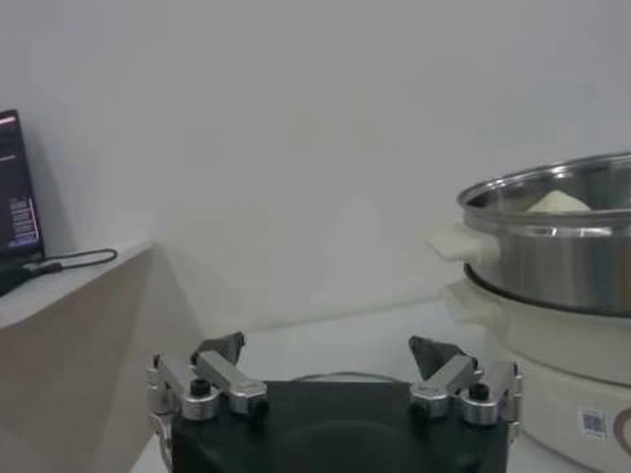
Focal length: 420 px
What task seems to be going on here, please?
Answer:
Possibly handling food in a steamer
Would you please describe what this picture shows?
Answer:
A robot gripper with two open fingers faces a white wall, with a silver and cream steamer holding a pale item on the right and a dark screen with a cable on a white ledge to the left.
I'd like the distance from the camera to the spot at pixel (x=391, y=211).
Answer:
About 70.6 centimetres
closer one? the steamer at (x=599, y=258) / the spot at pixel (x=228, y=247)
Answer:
The steamer at (x=599, y=258)
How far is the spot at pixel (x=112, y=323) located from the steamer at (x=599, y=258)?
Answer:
About 76.7 centimetres
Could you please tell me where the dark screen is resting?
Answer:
On the white ledge at left
